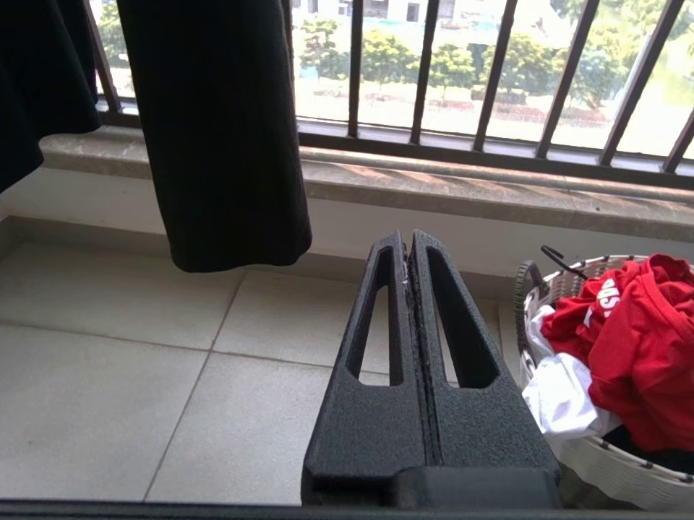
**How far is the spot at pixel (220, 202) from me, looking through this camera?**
about 37.1 cm

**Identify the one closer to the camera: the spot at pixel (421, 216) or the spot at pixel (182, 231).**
the spot at pixel (182, 231)

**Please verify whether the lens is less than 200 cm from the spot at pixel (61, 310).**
yes

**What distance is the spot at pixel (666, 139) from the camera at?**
about 92.1 cm

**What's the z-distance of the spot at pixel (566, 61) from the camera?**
about 82.2 cm

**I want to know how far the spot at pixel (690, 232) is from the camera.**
about 88.9 cm

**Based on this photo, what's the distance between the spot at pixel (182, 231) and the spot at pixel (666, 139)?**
about 97.0 cm

